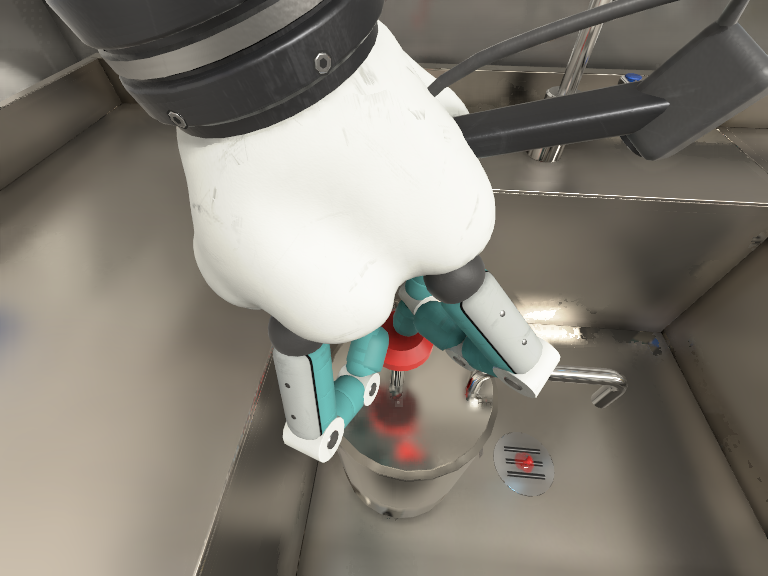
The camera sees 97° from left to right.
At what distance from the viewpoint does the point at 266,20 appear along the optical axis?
0.176 feet

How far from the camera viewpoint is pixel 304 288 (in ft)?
0.273

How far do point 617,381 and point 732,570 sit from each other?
12.61 inches

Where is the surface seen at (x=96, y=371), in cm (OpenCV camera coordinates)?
(-19.5, 5.7, 23.2)

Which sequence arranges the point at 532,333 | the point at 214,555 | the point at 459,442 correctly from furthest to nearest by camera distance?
1. the point at 459,442
2. the point at 214,555
3. the point at 532,333

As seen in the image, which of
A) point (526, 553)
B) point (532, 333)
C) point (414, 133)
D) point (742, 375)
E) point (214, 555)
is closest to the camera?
point (414, 133)

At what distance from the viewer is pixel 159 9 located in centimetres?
4.9

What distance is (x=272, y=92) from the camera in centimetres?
6.1

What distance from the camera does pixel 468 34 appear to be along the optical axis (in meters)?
0.432

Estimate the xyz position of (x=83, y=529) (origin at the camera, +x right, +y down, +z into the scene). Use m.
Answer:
(-0.154, 0.124, 0.175)

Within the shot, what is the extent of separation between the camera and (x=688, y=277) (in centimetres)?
44.4

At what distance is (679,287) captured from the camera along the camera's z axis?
1.508 feet

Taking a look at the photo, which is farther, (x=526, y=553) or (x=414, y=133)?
(x=526, y=553)

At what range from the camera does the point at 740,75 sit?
7.0 cm

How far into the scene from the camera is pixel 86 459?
0.196 meters

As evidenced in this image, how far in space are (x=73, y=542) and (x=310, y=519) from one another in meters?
0.254

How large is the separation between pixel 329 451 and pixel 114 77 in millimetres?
619

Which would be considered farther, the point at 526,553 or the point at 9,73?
the point at 9,73

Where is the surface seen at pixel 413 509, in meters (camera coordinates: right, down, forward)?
(0.029, 0.214, 0.331)

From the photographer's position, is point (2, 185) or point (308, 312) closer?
point (308, 312)

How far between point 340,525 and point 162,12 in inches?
17.40

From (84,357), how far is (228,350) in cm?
9.9
